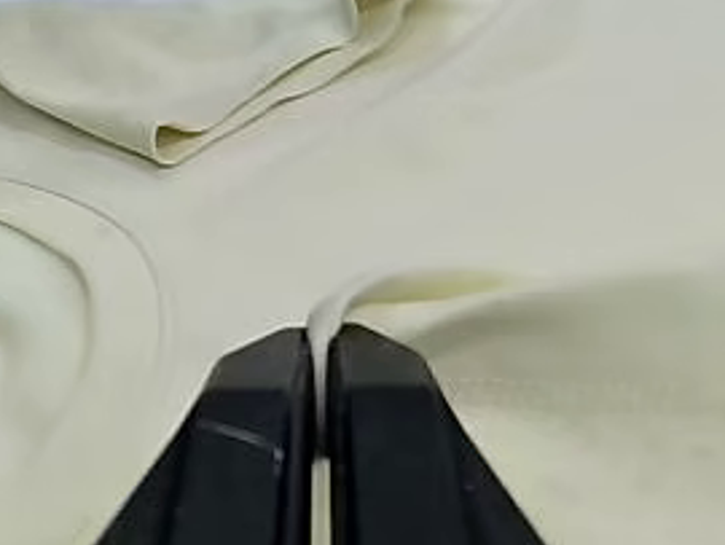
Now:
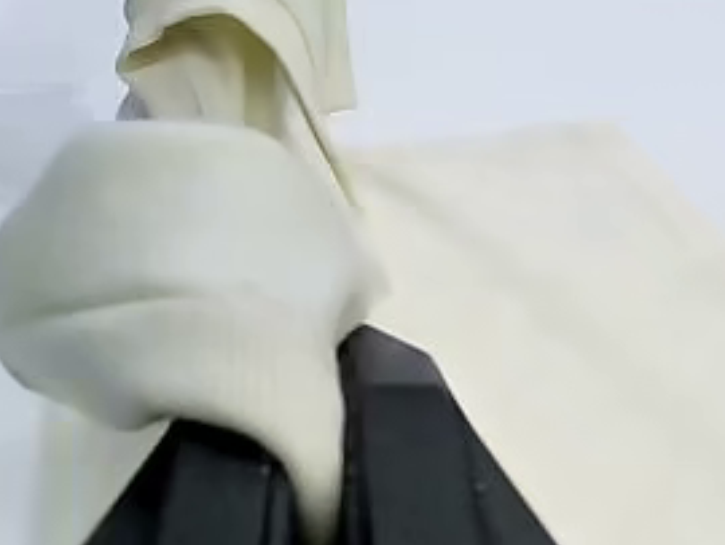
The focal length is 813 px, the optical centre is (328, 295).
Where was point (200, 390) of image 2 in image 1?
moved
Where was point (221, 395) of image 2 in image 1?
moved
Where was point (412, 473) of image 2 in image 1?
on the gripper
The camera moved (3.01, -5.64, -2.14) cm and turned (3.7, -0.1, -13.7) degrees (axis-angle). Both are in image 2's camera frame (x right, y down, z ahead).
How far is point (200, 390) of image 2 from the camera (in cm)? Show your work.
Same point in image 1: it moved, so can't triangulate
Depth by eye ≈ 6.8 cm
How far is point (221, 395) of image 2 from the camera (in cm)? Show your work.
Same point in image 1: it moved, so can't triangulate
Depth by eye ≈ 6.8 cm
